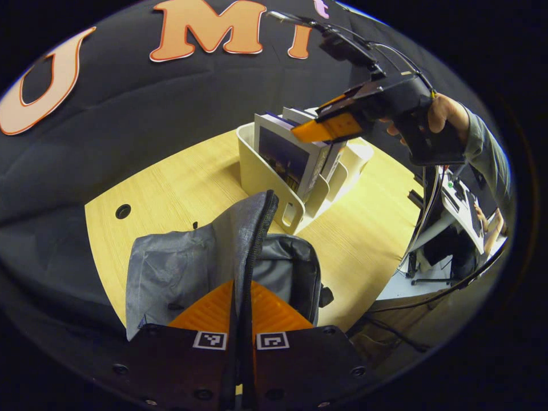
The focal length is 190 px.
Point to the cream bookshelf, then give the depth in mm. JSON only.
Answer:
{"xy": [264, 181], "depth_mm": 381}

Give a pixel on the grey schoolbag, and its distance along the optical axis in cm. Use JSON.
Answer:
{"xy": [177, 266], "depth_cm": 30.4}

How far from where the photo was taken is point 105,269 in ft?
0.931

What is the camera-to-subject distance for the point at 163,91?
0.346m

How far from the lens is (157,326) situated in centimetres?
5.4

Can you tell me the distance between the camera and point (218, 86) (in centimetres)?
45.5

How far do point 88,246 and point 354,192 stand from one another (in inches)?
34.16

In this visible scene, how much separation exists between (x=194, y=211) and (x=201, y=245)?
131 mm

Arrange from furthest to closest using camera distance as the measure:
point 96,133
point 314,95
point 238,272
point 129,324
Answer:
1. point 314,95
2. point 96,133
3. point 129,324
4. point 238,272

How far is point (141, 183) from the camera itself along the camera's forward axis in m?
0.472

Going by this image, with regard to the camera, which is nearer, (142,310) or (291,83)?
(142,310)

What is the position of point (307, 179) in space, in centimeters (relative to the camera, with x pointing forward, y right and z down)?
(32.3, 6.2, -5.3)

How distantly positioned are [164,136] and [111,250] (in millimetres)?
434

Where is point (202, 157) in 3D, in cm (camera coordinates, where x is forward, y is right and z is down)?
(56.6, -23.5, -18.7)

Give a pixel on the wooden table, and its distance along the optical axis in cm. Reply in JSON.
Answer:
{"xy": [171, 177], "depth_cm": 50.0}

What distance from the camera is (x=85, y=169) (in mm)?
310

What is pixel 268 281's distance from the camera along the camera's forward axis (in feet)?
1.006

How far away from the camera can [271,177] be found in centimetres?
34.7

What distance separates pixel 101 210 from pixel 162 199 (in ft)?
0.783
